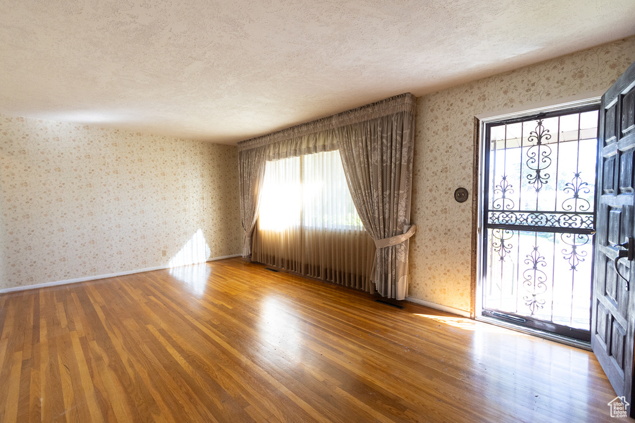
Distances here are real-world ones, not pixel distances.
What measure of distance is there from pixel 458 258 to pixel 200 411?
286cm

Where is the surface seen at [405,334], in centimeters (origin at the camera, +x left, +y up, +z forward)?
(-88, -123, 282)

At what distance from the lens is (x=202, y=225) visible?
628cm

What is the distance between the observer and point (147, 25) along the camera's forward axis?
80.0 inches

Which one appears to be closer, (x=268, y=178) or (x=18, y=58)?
(x=18, y=58)

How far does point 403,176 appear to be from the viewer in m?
3.50

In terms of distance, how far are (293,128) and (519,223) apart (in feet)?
11.9

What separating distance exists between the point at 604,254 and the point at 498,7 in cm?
202

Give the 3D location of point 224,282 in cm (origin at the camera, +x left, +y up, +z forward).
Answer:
(155, -117, 469)

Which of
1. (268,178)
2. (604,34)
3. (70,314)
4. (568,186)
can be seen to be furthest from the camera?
(268,178)

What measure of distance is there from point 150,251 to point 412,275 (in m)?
4.87

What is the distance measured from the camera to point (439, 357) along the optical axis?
240cm

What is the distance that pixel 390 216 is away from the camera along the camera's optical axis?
367cm

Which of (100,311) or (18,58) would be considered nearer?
(18,58)

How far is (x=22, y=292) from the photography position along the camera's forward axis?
4.28 metres

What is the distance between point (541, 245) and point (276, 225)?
412 cm

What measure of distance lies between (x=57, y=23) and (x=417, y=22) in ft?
8.37

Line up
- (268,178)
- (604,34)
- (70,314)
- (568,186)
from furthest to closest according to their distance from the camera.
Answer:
(268,178) → (70,314) → (568,186) → (604,34)

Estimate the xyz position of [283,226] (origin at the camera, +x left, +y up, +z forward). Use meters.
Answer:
(0.66, -0.30, 5.45)

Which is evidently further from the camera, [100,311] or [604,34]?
[100,311]

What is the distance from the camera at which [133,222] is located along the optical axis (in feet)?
17.5

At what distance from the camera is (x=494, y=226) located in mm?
3121

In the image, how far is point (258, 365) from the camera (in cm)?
231
